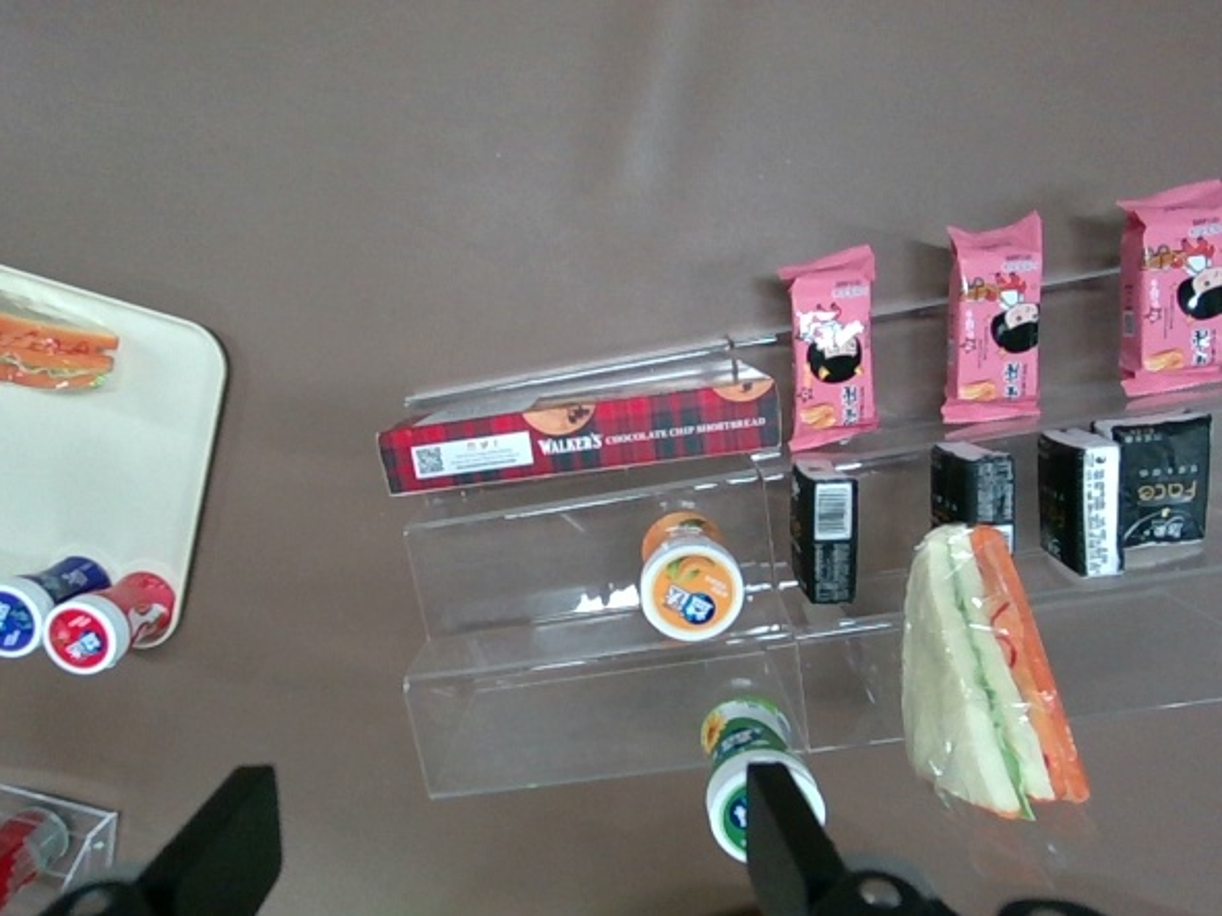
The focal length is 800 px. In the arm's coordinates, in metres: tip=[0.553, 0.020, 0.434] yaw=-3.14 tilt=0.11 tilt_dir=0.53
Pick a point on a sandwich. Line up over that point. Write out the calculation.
Sandwich: pixel (989, 739)
Spot straight below the gripper: (617, 458)
Gap right in the image: about 0.179 m
Gap up in the image: about -0.099 m
Image right, in the arm's axes = (cos(yaw), sin(yaw)) = (cos(-3.14), sin(-3.14)) = (-1.000, -0.002)
Image up, in the arm's axes = (-sin(yaw), cos(yaw)) = (0.002, -1.000)
Move = gap right * image right + gap up * image up = 0.179 * (-1.000, -0.002) + (-0.099) * (0.002, -1.000) = (-0.179, 0.099) m
Goal = tip + move = (0.553, 0.020) + (-0.179, 0.099) = (0.374, 0.119) m
Distance to move = sqrt((-0.179)^2 + 0.099^2) = 0.205 m
Lined up already (within 0.02 m)? 0.205 >= 0.02, so no
